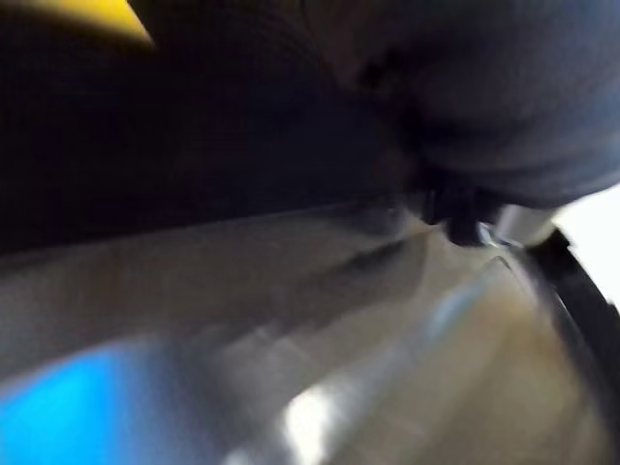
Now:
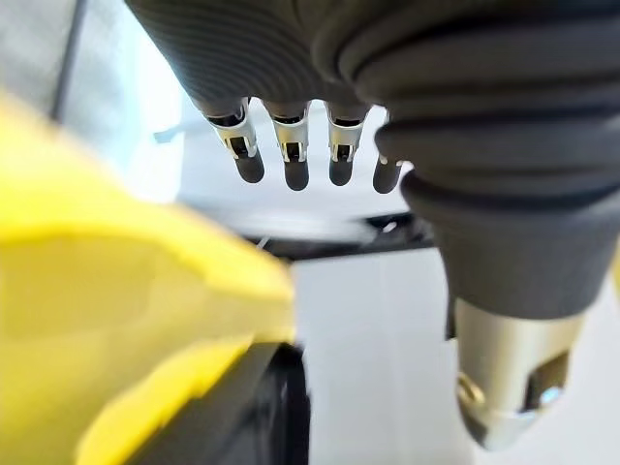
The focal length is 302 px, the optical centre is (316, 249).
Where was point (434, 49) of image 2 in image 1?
on the gripper
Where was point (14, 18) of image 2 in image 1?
out of view
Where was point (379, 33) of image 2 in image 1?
on the gripper
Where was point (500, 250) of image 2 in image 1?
on the gripper
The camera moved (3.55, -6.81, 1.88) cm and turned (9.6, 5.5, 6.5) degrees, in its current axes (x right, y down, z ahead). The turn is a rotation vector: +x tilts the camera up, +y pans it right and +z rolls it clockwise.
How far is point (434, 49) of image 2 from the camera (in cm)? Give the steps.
In image 1: it moves with the camera, so can't triangulate
Depth ≈ 4.5 cm
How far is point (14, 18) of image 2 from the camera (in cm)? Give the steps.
In image 1: out of view, so can't triangulate
Depth ≈ 52.1 cm
